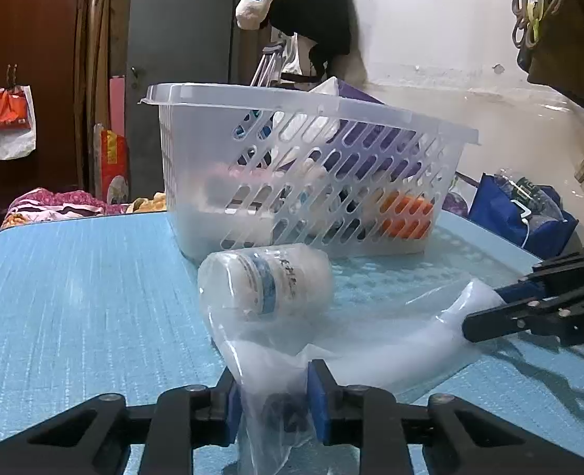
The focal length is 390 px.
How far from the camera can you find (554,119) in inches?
29.37

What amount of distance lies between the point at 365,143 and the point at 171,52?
254.8 cm

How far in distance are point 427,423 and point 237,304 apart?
11.7cm

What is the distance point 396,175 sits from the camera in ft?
1.02

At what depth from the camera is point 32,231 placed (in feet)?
1.02

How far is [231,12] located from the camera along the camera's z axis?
2.45 meters

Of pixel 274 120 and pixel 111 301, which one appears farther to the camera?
pixel 274 120

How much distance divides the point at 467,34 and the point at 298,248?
3.493 feet

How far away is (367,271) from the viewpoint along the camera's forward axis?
31.4 cm

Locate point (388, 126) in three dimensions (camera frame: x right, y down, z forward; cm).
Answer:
(7.2, -8.4, 27.9)

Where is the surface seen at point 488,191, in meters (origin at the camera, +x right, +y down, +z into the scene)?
(0.455, -0.116, 0.820)

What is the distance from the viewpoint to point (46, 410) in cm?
13.2

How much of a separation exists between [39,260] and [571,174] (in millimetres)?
978

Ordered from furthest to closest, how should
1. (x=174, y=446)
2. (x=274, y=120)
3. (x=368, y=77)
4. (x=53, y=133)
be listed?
(x=53, y=133), (x=368, y=77), (x=274, y=120), (x=174, y=446)

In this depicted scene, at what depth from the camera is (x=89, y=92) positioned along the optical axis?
7.119ft

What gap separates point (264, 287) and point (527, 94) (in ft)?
3.11

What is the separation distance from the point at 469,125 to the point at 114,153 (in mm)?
2137

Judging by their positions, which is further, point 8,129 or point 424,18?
point 8,129

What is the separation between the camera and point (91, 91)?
2184mm

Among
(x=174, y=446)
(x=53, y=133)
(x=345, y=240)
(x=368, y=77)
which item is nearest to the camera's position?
(x=174, y=446)

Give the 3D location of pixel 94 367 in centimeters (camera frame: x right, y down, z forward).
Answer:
(-9.7, 6.2, 16.5)

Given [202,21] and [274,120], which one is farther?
[202,21]

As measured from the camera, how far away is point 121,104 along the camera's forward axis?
2.33 metres
